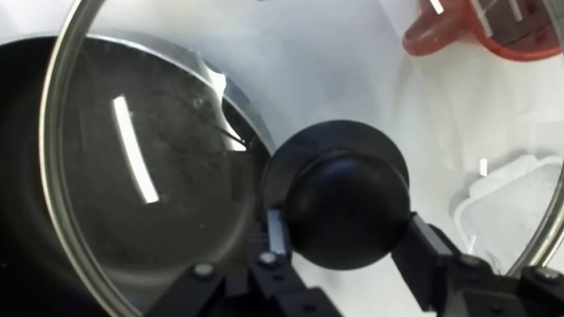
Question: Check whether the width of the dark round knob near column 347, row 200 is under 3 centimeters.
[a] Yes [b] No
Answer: [b] No

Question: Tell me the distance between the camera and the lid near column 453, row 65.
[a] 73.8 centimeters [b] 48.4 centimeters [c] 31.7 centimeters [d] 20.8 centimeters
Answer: [c] 31.7 centimeters

